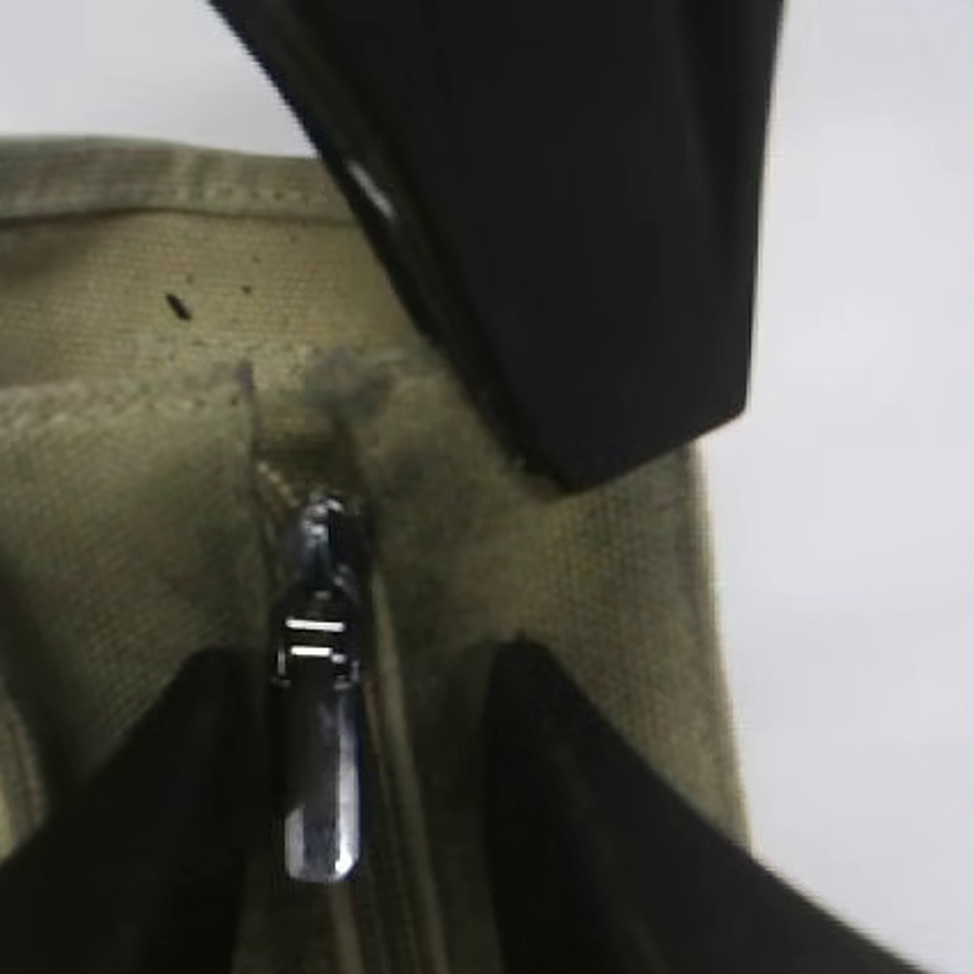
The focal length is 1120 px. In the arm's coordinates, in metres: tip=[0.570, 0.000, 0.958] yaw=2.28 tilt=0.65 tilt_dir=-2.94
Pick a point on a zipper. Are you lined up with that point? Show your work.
Zipper: pixel (322, 770)
Going straight down, the gripper lands at: (373, 746)
Error right in the image: about -0.008 m
Error up in the image: about -0.003 m
Image right, in the arm's axes = (cos(yaw), sin(yaw)) = (cos(2.28), sin(2.28)) = (-0.651, 0.759)
Image up, in the arm's axes = (-sin(yaw), cos(yaw)) = (-0.759, -0.651)
Move = error right * image right + error up * image up = -0.008 * (-0.651, 0.759) + (-0.003) * (-0.759, -0.651) = (0.007, -0.004) m
Target = tip + move = (0.570, 0.000) + (0.007, -0.004) = (0.577, -0.004) m
Distance to move = sqrt(0.007^2 + (-0.004)^2) = 0.008 m
Lined up (within 0.02 m)? 0.008 < 0.02, so yes
